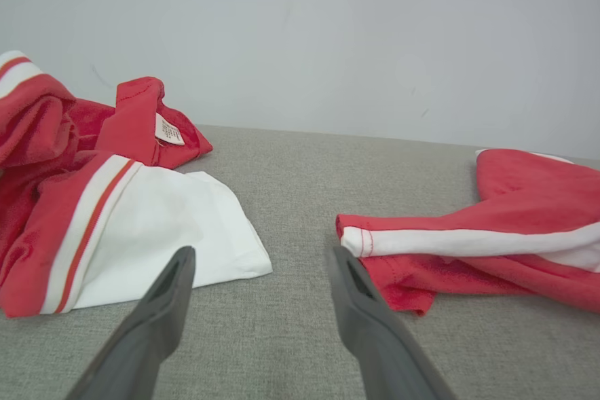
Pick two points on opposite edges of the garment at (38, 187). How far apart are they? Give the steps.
Physical size ≈ 13.6 cm
Opposite edges: (16, 51), (58, 311)
Apparent size = sqrt((58 - 16)^2 + (311 - 51)^2) = 263 px
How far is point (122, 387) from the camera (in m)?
0.064
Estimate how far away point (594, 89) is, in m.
0.550
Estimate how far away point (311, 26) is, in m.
0.514
